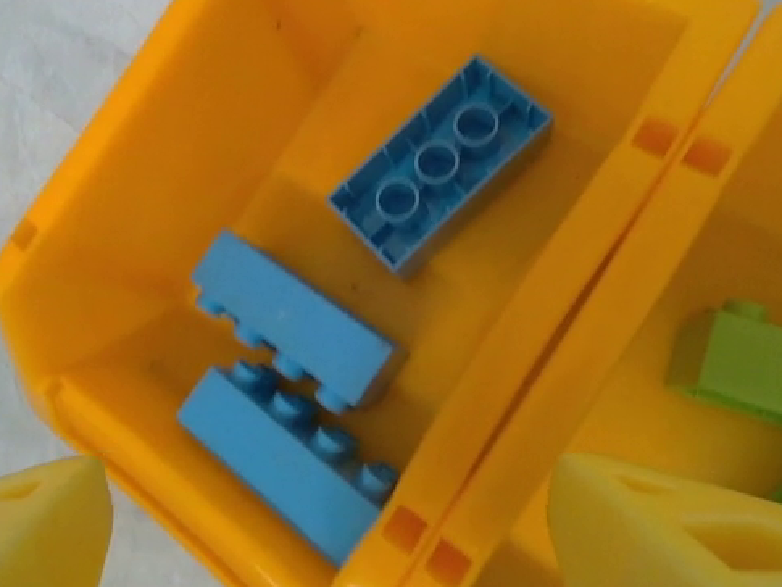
Q: If a laser pointer held at the blue lego near (479,126) put its dot on the blue brick near (279,312), in which direction across the image was it shining, right or left?
A: Left.
Q: If you edit the photo so the blue lego near (479,126) and the blue brick near (279,312) trade places, would the blue lego near (479,126) then be on the left or right of the blue brick near (279,312)?
A: Left.
